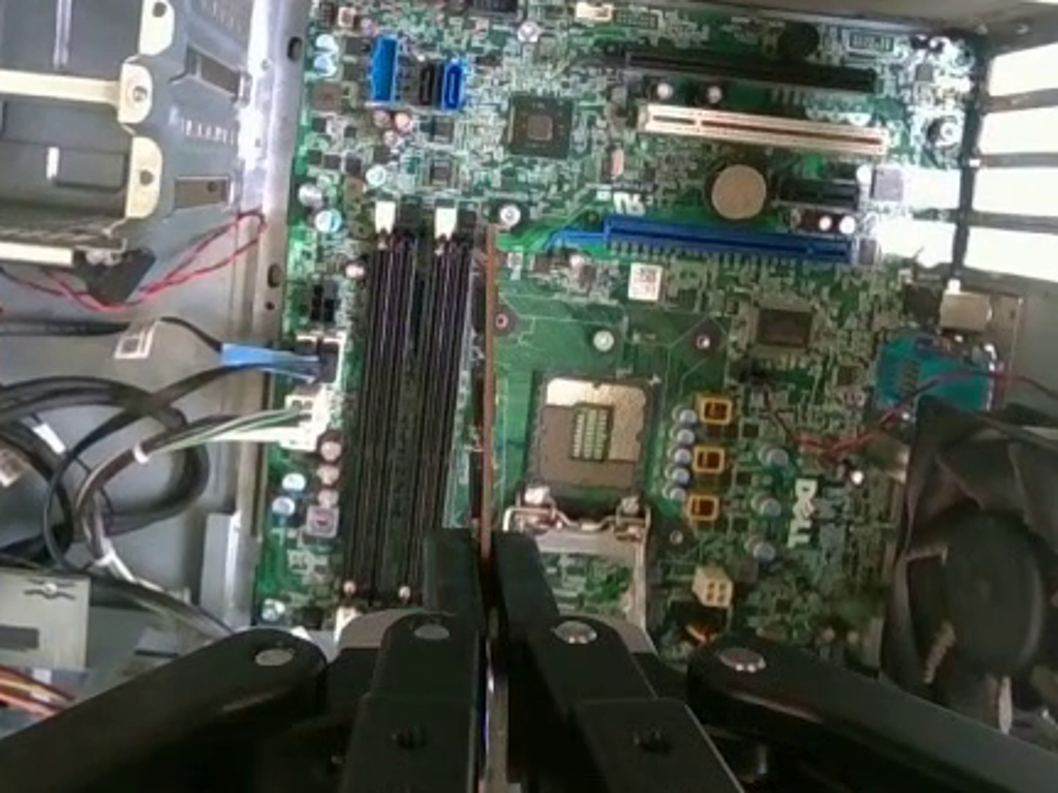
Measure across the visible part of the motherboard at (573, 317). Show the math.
Actual size: about 23.9 cm
Edge pixels: (285, 294), (936, 348)
Size in the image = sqrt((936 - 285)^2 + (348 - 294)^2) = 653 px
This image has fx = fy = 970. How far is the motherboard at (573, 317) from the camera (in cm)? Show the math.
Distance = focal length * actual size / size in the image = 970 * 23.9 / 653 = 35.5 cm
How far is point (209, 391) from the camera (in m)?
0.370
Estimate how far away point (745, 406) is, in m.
0.364
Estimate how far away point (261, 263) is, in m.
0.367
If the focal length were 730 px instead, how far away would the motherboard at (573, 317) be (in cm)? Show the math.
Distance = focal length * actual size / size in the image = 730 * 23.9 / 653 = 26.7 cm
